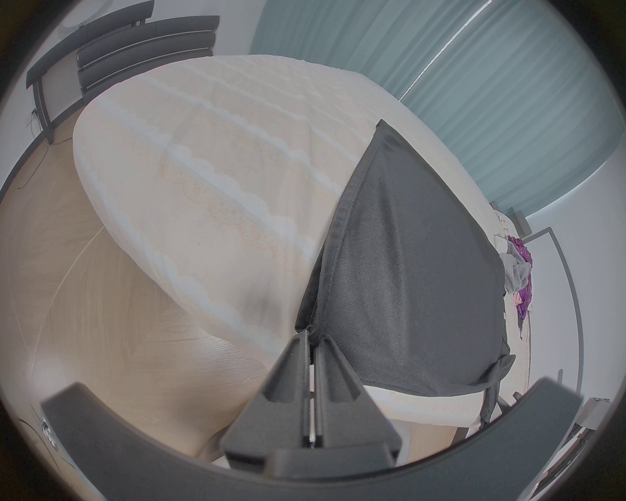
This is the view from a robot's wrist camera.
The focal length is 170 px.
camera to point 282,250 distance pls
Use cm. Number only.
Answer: 12.1
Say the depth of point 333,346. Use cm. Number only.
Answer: 7.8
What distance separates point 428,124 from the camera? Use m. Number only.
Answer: 1.015
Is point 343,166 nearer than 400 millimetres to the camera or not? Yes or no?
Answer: yes
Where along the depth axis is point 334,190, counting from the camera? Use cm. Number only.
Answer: 16.6
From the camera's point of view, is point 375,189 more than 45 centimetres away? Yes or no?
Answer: no
